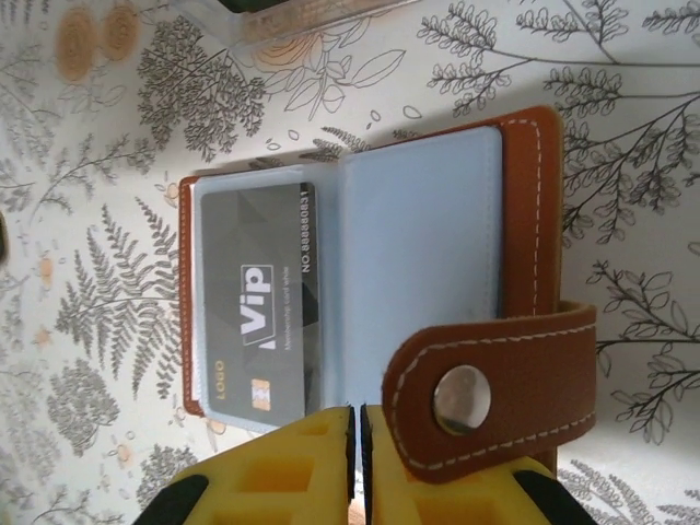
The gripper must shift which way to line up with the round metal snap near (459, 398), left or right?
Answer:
right
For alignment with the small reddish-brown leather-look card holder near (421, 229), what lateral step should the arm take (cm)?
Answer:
right 1.7 centimeters
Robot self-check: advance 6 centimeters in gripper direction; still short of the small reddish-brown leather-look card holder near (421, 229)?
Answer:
nope
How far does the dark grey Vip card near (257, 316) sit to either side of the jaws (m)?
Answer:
left 0.036 meters
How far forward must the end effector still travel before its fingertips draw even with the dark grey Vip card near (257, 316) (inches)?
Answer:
~2.6 inches
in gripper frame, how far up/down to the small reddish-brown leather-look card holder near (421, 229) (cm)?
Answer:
up 3.3 centimeters
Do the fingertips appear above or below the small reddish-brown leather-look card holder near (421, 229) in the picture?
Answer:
below
